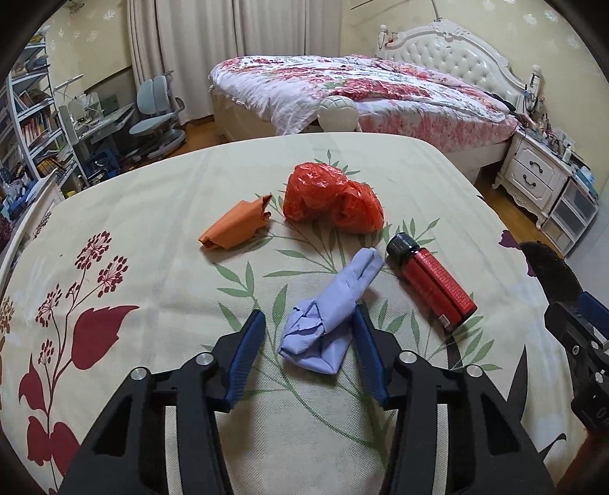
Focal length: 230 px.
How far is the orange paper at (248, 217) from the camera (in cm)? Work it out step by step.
Real span: about 5.9 cm
Edge pixels: (211, 249), (271, 198)
Span in pixels = sqrt((271 - 211)^2 + (249 - 198)^2) = 79 px
Distance = focal length * real span / span in pixels = 230 * 5.9 / 79 = 17.2 cm
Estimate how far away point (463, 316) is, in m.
0.108
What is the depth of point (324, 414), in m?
0.098
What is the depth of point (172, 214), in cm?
19.9
